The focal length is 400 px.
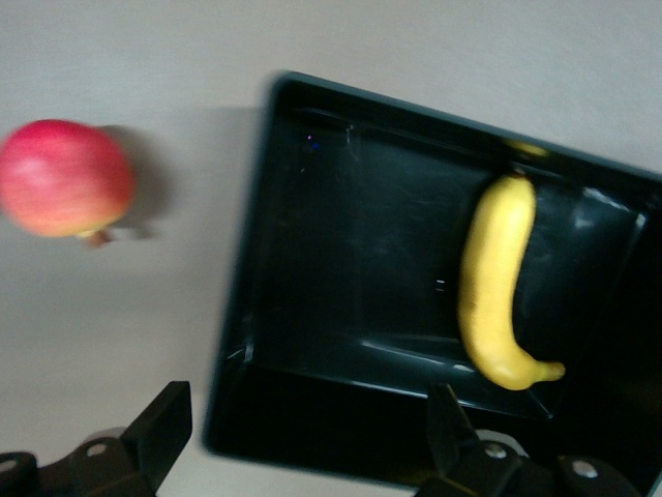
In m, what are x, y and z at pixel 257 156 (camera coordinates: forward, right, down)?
(0.207, -0.040, -0.050)

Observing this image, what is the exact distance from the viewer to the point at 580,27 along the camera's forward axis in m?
0.285

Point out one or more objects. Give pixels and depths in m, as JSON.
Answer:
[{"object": "banana", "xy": [498, 279], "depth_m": 0.300}, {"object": "box", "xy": [332, 290], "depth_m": 0.338}]

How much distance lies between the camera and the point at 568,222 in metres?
0.327

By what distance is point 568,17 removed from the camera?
283 millimetres

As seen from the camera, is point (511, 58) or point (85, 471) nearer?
point (85, 471)

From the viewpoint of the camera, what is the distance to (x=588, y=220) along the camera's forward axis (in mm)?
327

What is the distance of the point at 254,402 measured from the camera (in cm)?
31.5

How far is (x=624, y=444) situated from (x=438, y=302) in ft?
0.563

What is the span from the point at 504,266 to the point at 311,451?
0.195 m

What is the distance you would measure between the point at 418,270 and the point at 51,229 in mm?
266

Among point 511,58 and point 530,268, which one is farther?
point 530,268

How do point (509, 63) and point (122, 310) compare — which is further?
point (122, 310)

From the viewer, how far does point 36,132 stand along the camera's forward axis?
238mm

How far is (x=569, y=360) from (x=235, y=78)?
0.371m

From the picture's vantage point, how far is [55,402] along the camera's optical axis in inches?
14.28

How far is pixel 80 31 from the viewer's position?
278 mm

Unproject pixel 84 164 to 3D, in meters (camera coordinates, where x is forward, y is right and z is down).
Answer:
(0.245, -0.154, -0.055)
